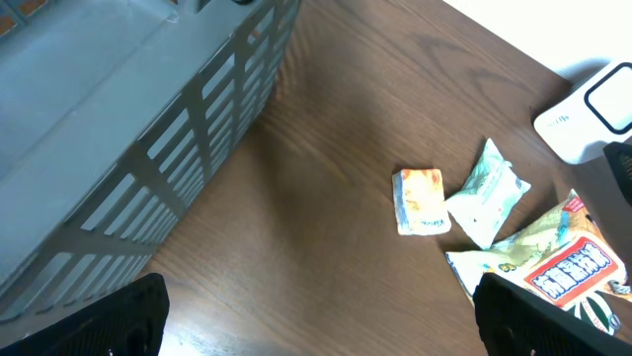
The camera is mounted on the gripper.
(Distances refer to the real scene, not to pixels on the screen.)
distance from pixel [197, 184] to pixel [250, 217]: 9 cm.
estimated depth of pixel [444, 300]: 37 cm.
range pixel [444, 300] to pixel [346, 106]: 26 cm.
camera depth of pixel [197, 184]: 26 cm.
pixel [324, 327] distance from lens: 33 cm.
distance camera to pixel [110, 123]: 8 cm.
